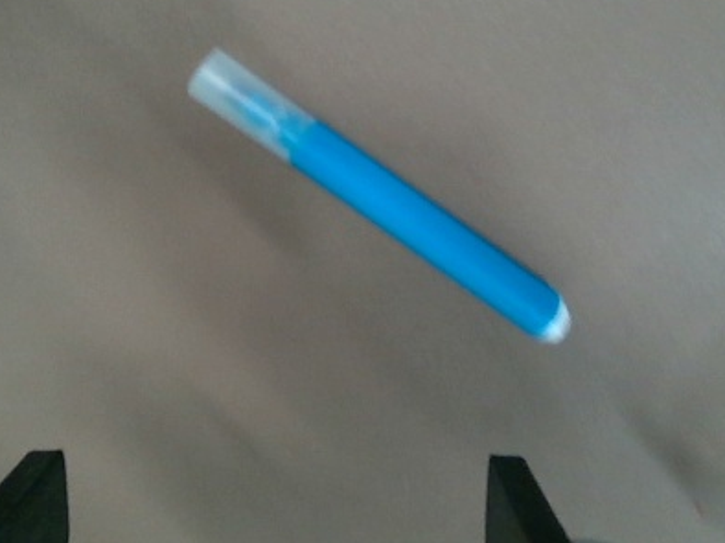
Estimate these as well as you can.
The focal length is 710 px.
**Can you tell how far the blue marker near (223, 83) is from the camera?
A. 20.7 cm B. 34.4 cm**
A

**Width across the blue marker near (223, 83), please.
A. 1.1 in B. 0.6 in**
B

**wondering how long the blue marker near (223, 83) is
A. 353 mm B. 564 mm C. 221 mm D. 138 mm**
D

